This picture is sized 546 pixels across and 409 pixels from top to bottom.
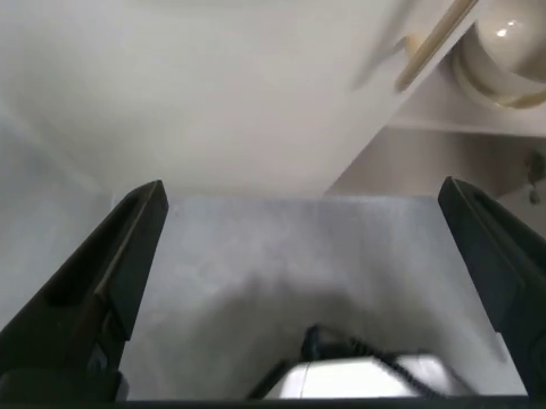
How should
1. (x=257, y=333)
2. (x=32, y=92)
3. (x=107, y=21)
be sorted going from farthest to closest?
1. (x=257, y=333)
2. (x=32, y=92)
3. (x=107, y=21)

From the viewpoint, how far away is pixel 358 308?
2.590 feet

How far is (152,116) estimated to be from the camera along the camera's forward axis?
0.393 m

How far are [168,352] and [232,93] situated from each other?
571 mm

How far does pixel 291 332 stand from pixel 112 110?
560 millimetres

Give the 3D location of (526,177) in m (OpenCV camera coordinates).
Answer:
(0.486, -0.051, 0.699)

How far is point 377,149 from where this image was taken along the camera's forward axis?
763 millimetres

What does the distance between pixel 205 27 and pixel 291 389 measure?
47.8cm

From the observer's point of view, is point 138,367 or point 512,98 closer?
point 512,98

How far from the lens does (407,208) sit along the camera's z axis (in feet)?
2.832

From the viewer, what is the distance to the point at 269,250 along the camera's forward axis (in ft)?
2.593

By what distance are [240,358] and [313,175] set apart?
15.96 inches

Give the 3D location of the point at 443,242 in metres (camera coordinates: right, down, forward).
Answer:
(0.397, 0.089, 0.855)

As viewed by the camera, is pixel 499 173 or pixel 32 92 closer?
pixel 32 92

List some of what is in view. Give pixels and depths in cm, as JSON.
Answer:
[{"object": "bowl", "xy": [523, 51], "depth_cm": 48.6}]

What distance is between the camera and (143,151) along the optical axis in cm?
49.2

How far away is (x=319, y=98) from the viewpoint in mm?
349

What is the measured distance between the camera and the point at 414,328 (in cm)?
79.5
